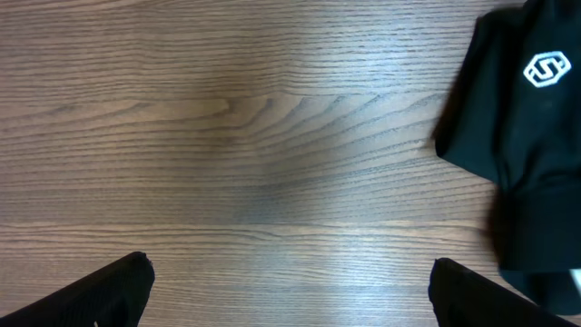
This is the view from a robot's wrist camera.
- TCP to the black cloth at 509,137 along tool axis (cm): 17
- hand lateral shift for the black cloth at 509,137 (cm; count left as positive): -19
